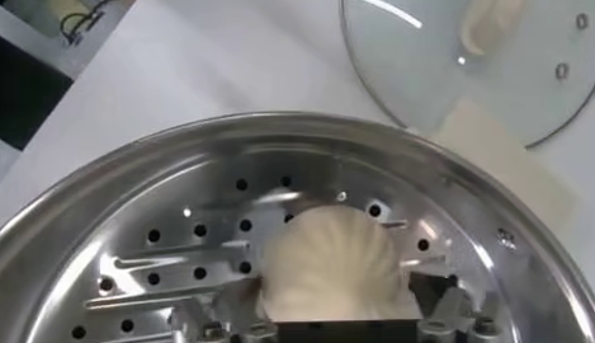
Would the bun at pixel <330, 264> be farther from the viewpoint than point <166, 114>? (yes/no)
no
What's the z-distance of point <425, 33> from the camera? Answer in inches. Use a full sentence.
The distance from the camera to point <425, 33> comes out to 15.9 in.
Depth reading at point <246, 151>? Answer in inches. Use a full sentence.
The distance from the camera to point <246, 151> is 10.2 in.
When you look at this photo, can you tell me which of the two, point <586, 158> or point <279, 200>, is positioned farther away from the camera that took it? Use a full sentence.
Of point <586, 158> and point <279, 200>, the one with the larger depth is point <586, 158>.
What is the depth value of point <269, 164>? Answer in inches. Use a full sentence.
The distance from the camera to point <269, 164> comes out to 10.3 in.
